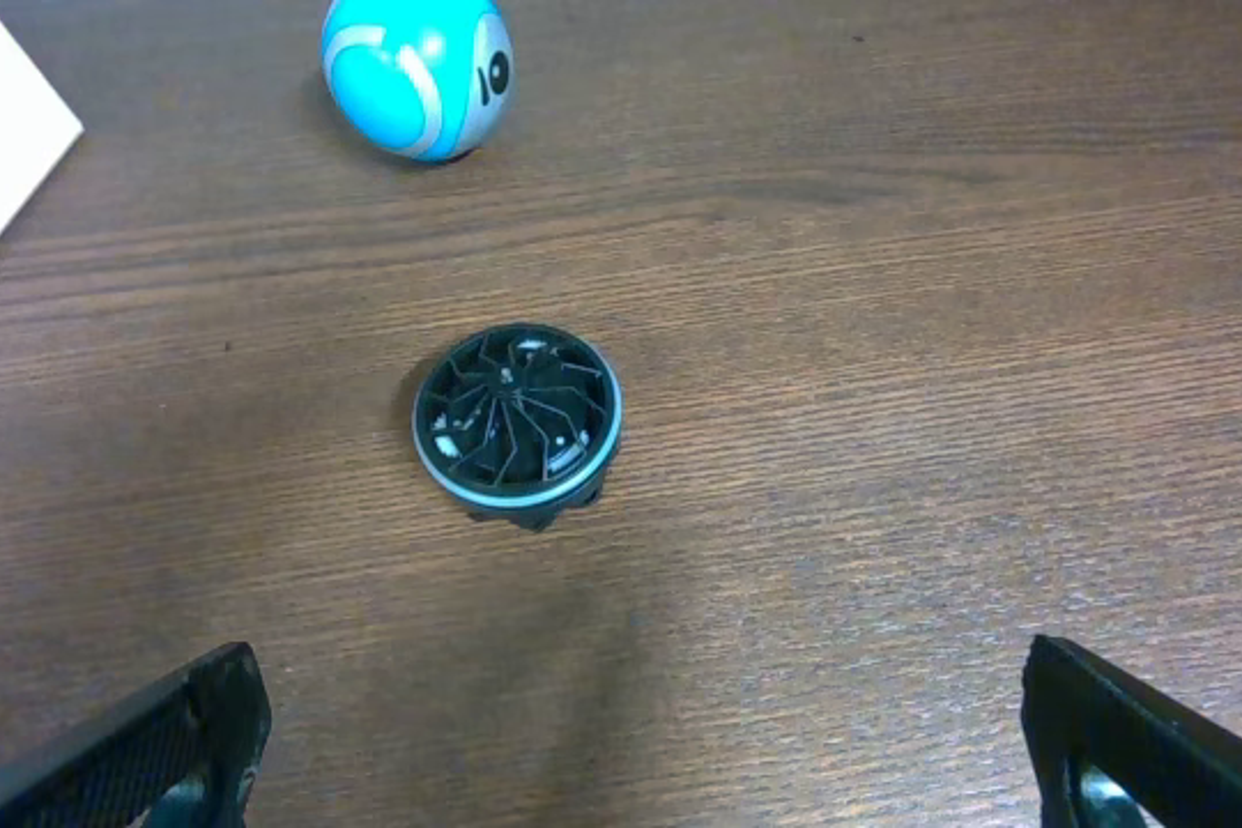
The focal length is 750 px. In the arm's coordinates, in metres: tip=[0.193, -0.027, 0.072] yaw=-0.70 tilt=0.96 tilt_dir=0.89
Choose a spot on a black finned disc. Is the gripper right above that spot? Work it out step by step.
Black finned disc: at (516, 426)
Going straight down, the gripper lands at: (631, 756)
Offset right in the picture ≈ -0.028 m
Offset up in the picture ≈ 0.072 m
Picture right, in the arm's axes = (cos(yaw), sin(yaw)) = (cos(-0.70), sin(-0.70)) = (0.765, -0.644)
Picture up, in the arm's axes = (-sin(yaw), cos(yaw)) = (0.644, 0.765)
Move = offset right * picture right + offset up * picture up = -0.028 * (0.765, -0.644) + 0.072 * (0.644, 0.765) = (0.025, 0.073) m
Goal = tip + move = (0.193, -0.027) + (0.025, 0.073) = (0.218, 0.046) m
Length of the move = sqrt(0.025^2 + 0.073^2) = 0.077 m
Lined up (within 0.02 m)? 0.077 >= 0.02, so no
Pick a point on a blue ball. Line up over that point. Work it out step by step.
Blue ball: at (417, 54)
Going straight down, the gripper lands at: (631, 756)
Offset right in the picture ≈ -0.063 m
Offset up in the picture ≈ 0.184 m
Picture right, in the arm's axes = (cos(yaw), sin(yaw)) = (cos(-0.70), sin(-0.70)) = (0.765, -0.644)
Picture up, in the arm's axes = (-sin(yaw), cos(yaw)) = (0.644, 0.765)
Move = offset right * picture right + offset up * picture up = -0.063 * (0.765, -0.644) + 0.184 * (0.644, 0.765) = (0.070, 0.181) m
Goal = tip + move = (0.193, -0.027) + (0.070, 0.181) = (0.263, 0.154) m
Length of the move = sqrt(0.070^2 + 0.181^2) = 0.194 m
Lined up to begin with (within 0.02 m)? 0.194 >= 0.02, so no
